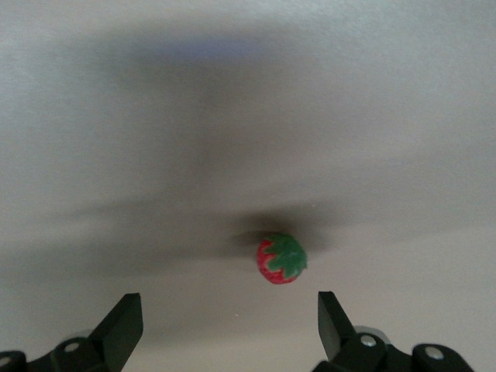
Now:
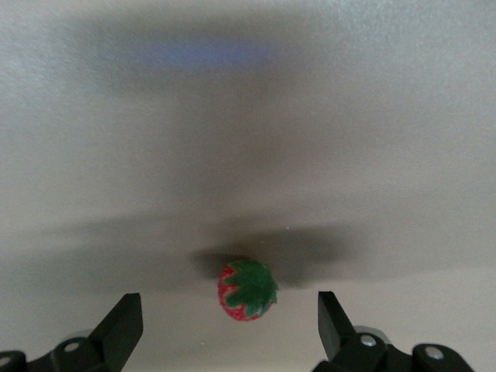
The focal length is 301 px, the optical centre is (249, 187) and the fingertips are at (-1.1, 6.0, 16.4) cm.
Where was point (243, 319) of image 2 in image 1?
[281, 281]
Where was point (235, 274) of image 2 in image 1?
[273, 245]
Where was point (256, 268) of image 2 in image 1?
[290, 239]
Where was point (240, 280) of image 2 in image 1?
[278, 249]
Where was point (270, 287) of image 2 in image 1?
[302, 254]
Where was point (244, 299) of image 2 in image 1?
[282, 264]
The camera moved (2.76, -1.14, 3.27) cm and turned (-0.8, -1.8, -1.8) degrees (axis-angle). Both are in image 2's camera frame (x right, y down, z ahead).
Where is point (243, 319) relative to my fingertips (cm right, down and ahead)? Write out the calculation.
Same point in image 1: (281, 281)
Lens distortion: small
With the camera's turn undone = (281, 281) rotated by (0.8, 1.8, 1.8) degrees = (288, 278)
Shift in x = 288 - 243 = 45 px
Pixels from centre = 288 - 249 = 39 px
Depth = (focal length · move right - pixels from centre · move ahead) / shift = (301 · 2.76 - 39 · 3.27) / 45 = (830.76 - 127.53) / 45 = 703.23 / 45 = 15.6 cm
Right of the camera = (x - centre x) · depth / focal length = (243 - 249) · 15.6 / 301 = -0.3 cm
Down from the camera = (y - centre y) · depth / focal length = (319 - 187) · 15.6 / 301 = 6.8 cm
From the fingertips = (right, down, depth) - fingertips = (-0.3, 6.8, 15.6) - (-1.1, 6.0, 16.4) = (0.8, 0.8, -0.8) cm
Between the fingers? yes
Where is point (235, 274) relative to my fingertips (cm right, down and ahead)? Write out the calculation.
Same point in image 1: (273, 245)
Lens distortion: small
With the camera's turn undone = (273, 245) rotated by (0.8, 1.8, 1.8) degrees = (281, 242)
Shift in x = 281 - 235 = 46 px
Pixels from centre = 281 - 249 = 32 px
Depth = (focal length · move right - pixels from centre · move ahead) / shift = (301 · 2.76 - 32 · 3.27) / 46 = (830.76 - 104.64) / 46 = 726.12 / 46 = 15.8 cm
Right of the camera = (x - centre x) · depth / focal length = (235 - 249) · 15.8 / 301 = -0.7 cm
Down from the camera = (y - centre y) · depth / focal length = (274 - 187) · 15.8 / 301 = 4.6 cm
From the fingertips = (right, down, depth) - fingertips = (-0.7, 4.6, 15.8) - (-1.1, 6.0, 16.4) = (0.4, -1.4, -0.6) cm
Between the fingers? maybe
